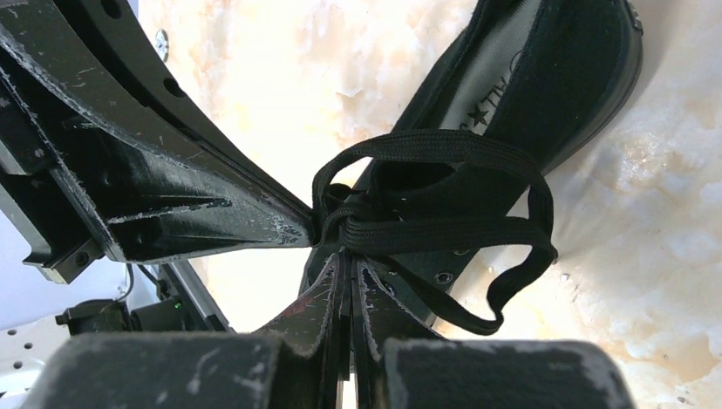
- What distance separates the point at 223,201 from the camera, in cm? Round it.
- 15 cm from the camera.
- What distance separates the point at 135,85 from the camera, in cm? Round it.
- 14 cm from the camera.
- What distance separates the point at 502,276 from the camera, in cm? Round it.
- 18 cm from the camera.
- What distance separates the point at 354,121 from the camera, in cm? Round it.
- 25 cm from the camera.
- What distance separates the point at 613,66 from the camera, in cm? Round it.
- 12 cm from the camera.
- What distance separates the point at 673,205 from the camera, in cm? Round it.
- 14 cm from the camera.
